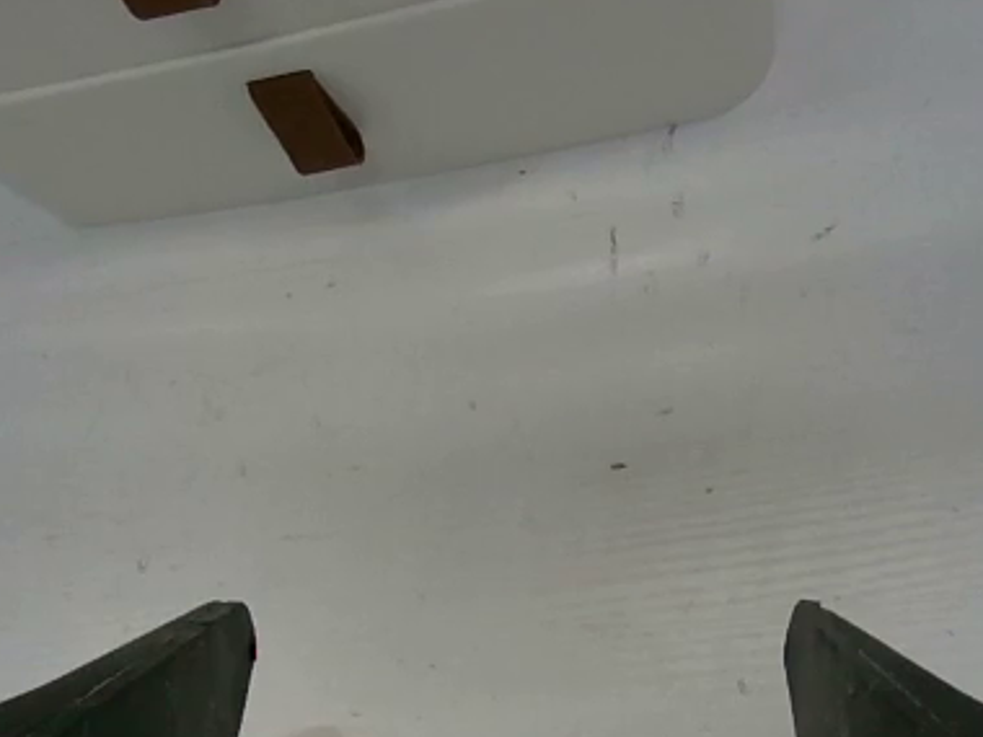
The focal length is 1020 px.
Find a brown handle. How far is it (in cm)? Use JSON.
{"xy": [319, 140], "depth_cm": 30.3}
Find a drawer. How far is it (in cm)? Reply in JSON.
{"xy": [642, 40], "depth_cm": 27.3}
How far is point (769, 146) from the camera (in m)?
0.309
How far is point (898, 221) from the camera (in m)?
0.295
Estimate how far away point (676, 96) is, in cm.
30.4
